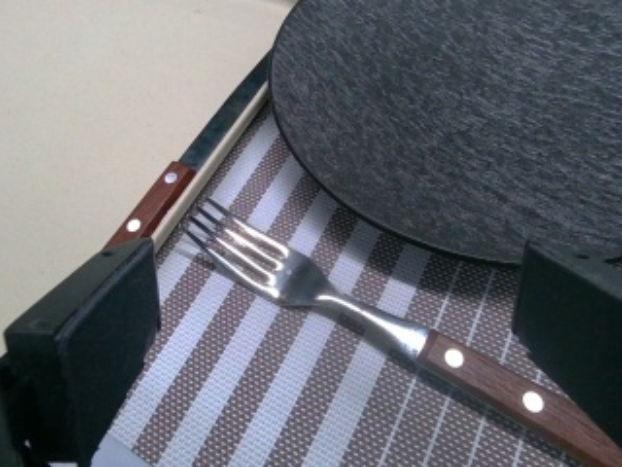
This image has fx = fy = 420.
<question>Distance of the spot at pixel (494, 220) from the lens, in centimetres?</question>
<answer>17.0 cm</answer>
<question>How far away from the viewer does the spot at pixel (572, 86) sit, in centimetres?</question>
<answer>20.3 cm</answer>
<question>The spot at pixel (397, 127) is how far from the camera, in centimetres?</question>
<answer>19.7 cm</answer>
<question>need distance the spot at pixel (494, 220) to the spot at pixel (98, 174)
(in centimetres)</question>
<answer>18.6 cm</answer>
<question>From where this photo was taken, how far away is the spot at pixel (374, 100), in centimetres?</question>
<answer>20.4 cm</answer>
